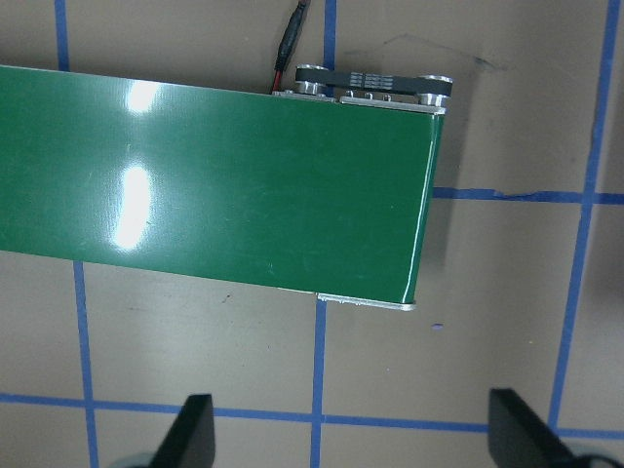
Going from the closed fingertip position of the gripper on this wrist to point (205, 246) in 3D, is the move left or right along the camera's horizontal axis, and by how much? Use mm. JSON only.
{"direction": "left", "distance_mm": 102}

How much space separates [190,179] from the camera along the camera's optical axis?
35.6 cm

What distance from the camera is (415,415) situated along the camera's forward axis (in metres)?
0.466

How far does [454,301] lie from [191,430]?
359 millimetres

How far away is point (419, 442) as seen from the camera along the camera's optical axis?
1.549 feet

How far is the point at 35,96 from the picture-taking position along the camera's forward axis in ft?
1.155

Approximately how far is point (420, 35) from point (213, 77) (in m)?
0.187

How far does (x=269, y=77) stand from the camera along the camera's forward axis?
0.403 metres

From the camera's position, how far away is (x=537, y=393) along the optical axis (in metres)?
0.453

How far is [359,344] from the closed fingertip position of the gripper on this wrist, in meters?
0.301

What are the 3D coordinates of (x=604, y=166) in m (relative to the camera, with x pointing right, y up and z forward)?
(0.258, 0.058, 0.404)

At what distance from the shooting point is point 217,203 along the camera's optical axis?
14.08 inches

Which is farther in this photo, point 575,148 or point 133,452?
point 133,452

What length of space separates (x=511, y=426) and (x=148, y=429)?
460mm

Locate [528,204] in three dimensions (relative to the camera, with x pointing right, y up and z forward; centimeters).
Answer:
(19.5, 2.5, 41.5)

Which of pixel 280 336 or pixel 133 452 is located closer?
pixel 280 336

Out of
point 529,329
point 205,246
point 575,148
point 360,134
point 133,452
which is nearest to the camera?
point 360,134

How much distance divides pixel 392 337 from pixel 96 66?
38.0 centimetres

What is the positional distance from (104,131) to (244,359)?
0.837 feet

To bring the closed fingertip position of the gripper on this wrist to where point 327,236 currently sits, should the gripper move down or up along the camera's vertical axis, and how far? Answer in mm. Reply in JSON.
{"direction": "up", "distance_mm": 56}

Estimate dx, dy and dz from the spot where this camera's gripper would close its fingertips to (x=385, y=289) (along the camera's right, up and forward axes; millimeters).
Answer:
(44, 13, 203)

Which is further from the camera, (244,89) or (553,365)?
(553,365)

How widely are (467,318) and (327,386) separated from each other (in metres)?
0.158

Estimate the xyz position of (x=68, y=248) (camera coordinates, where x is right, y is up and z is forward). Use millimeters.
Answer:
(-206, -14, 372)

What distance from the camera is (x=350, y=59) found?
397 mm

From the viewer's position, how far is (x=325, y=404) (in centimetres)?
46.9

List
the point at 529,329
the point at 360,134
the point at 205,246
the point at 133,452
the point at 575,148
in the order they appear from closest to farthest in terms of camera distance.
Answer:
the point at 360,134, the point at 205,246, the point at 575,148, the point at 529,329, the point at 133,452
